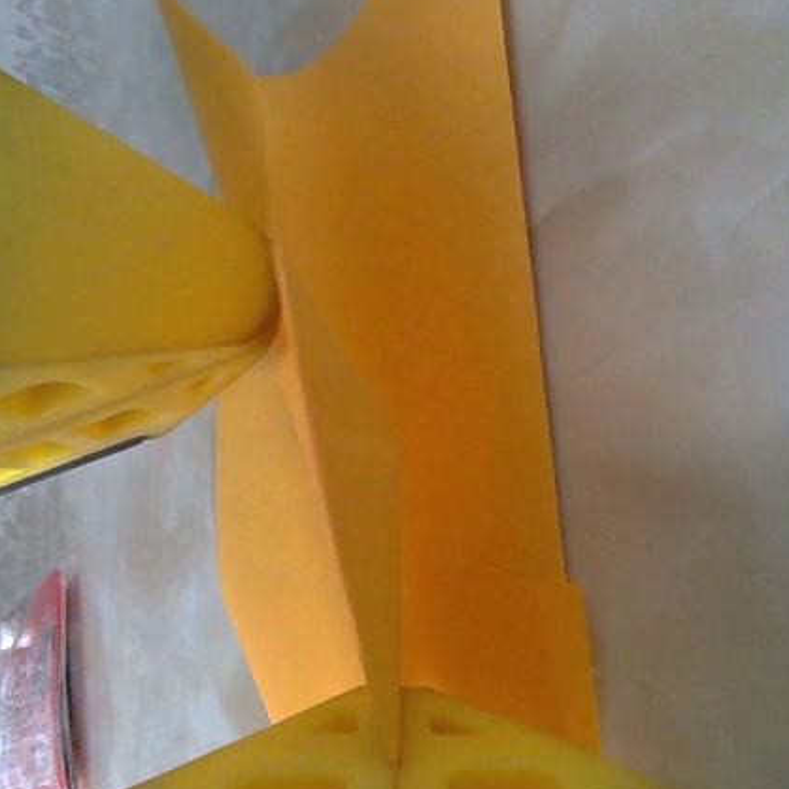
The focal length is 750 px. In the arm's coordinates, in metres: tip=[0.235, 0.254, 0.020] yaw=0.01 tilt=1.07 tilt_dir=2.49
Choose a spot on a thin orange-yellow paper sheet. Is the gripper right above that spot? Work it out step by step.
Thin orange-yellow paper sheet: pixel (391, 527)
Going straight down, the gripper lands at: (466, 713)
Offset right in the picture ≈ -0.006 m
Offset up in the picture ≈ 0.025 m
Picture right, in the arm's axes = (cos(yaw), sin(yaw)) = (cos(0.01), sin(0.01)) = (1.000, 0.010)
Picture up, in the arm's axes = (-sin(yaw), cos(yaw)) = (-0.010, 1.000)
Move = offset right · picture right + offset up · picture up = -0.006 · (1.000, 0.010) + 0.025 · (-0.010, 1.000) = (-0.006, 0.025) m
Goal = tip + move = (0.235, 0.254) + (-0.006, 0.025) = (0.229, 0.279) m
Length of the move = √((-0.006)² + 0.025²) = 0.026 m
Lined up (within 0.02 m)? 0.026 ≥ 0.02, so no
